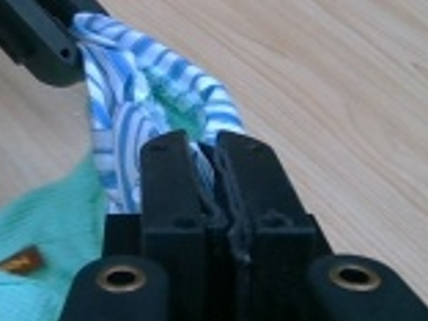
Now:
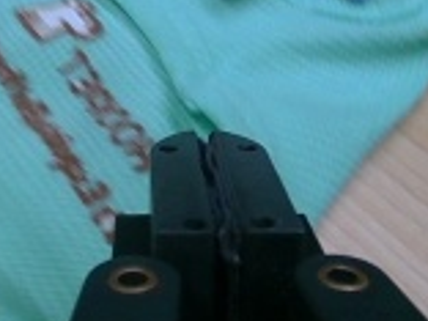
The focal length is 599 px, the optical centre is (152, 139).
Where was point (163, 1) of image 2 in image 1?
out of view
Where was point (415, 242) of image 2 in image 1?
out of view
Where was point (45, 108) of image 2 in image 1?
out of view
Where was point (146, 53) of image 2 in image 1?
out of view
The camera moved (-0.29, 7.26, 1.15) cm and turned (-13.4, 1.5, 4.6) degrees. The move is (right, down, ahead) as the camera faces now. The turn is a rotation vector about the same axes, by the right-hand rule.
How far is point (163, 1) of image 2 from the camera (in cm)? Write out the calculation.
Same point in image 1: out of view, so can't triangulate
Depth ≈ 18.6 cm
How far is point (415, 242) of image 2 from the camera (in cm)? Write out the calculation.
Same point in image 1: out of view, so can't triangulate
Depth ≈ 15.5 cm
